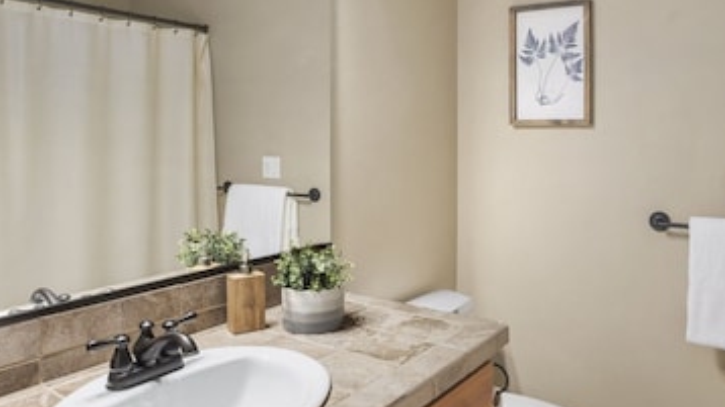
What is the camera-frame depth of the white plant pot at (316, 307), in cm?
138.9
